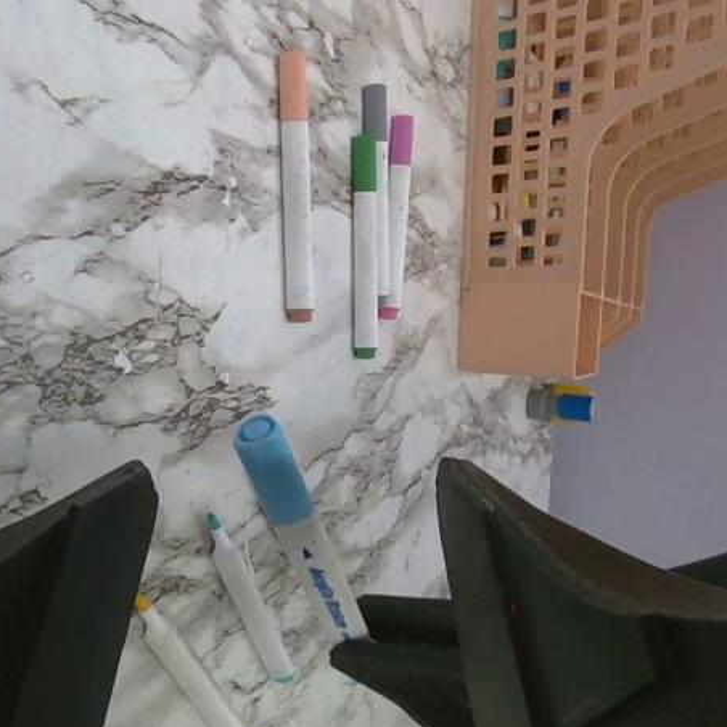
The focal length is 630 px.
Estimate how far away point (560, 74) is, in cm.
44.1
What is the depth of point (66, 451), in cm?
21.3
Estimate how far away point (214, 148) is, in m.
0.26
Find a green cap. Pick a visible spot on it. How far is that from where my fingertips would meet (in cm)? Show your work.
Where the fingertips would meet: pixel (293, 473), depth ~ 14.9 cm
Green cap: pixel (362, 145), depth ~ 34.3 cm
Forward = object depth - fingertip depth = 34.3 - 14.9 = 19.4 cm
Right of the fingertips ~ 2.8 cm
Down from the fingertips ~ -15.4 cm
Straight-line distance = sqrt(forward**2 + right**2 + down**2) = sqrt(19.4**2 + 2.8**2 + (-15.4)**2) = 24.9 cm
